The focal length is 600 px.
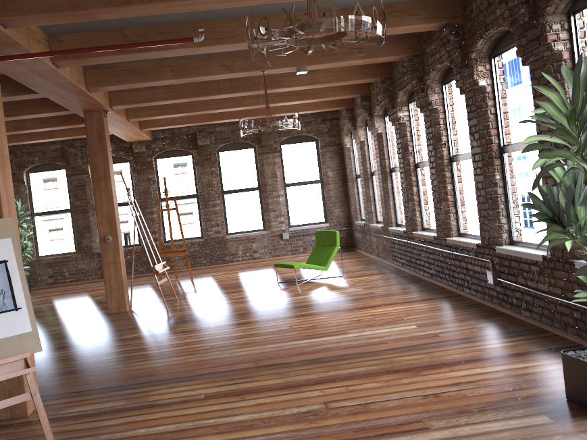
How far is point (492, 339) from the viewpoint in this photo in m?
5.43

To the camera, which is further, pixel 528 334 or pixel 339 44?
pixel 528 334

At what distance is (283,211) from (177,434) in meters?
10.3

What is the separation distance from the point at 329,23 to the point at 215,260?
11.2 m

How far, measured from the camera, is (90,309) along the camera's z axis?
9711 millimetres

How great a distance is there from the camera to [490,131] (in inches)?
251

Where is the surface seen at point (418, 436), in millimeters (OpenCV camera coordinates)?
(732, 1269, 3566)

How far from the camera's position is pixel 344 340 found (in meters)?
5.95

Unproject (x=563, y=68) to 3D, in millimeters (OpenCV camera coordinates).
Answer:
(1580, -891, 3545)

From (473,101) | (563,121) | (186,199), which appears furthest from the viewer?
(186,199)

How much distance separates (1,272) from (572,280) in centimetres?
441

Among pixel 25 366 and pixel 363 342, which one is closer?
pixel 25 366

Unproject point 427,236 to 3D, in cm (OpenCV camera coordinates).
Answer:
(192, 24, 865)

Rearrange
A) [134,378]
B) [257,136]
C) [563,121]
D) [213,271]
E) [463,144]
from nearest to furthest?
[563,121], [134,378], [463,144], [257,136], [213,271]

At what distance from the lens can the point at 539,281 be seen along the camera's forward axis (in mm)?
5604

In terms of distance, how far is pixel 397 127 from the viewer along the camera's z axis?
946 centimetres

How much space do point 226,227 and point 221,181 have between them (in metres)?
1.09

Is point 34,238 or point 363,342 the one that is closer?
point 363,342

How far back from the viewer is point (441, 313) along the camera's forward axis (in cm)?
665

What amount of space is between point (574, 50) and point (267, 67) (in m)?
3.88

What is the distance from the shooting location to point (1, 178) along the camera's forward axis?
465cm

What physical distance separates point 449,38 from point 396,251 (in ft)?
15.5

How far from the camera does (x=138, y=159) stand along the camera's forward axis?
13.6 m
